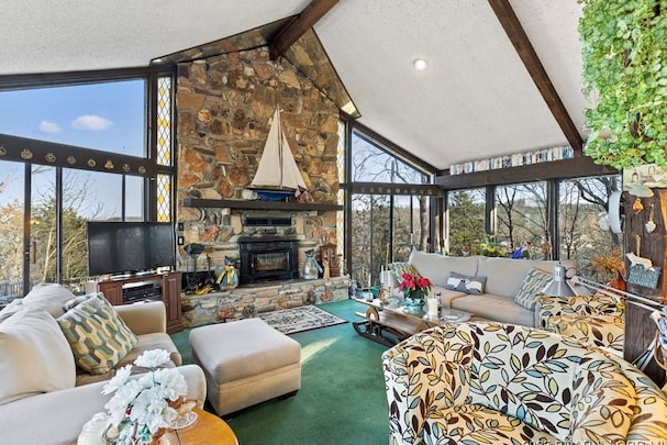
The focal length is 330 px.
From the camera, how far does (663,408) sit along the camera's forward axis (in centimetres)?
124

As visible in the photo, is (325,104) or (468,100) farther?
(325,104)

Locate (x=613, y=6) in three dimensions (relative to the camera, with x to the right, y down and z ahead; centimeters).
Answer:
(109, -84, 131)

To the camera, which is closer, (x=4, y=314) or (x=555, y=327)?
(x=4, y=314)

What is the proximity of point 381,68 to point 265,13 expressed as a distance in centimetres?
187

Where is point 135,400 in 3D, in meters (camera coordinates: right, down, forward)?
(-0.66, 0.59, 1.07)

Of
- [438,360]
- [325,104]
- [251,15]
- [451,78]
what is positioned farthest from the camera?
[325,104]

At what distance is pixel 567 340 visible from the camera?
5.71ft

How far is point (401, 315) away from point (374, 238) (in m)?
3.23

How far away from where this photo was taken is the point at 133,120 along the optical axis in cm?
425

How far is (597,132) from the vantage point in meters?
1.40

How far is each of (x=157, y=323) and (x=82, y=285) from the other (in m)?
1.55

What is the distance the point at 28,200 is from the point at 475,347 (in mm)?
4249

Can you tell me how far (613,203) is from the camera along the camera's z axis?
156 centimetres

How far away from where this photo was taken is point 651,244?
4.79 feet

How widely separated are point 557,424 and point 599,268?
463 cm

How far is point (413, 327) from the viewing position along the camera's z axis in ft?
11.4

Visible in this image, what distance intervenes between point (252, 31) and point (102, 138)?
244 centimetres

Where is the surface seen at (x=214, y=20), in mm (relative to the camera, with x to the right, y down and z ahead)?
(-1351, -2296, 3722)

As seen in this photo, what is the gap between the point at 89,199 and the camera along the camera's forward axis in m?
3.79

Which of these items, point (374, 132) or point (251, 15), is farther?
point (374, 132)

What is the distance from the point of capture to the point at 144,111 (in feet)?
14.4

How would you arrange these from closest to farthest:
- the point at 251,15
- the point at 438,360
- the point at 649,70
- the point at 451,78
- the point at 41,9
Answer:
1. the point at 649,70
2. the point at 438,360
3. the point at 41,9
4. the point at 251,15
5. the point at 451,78
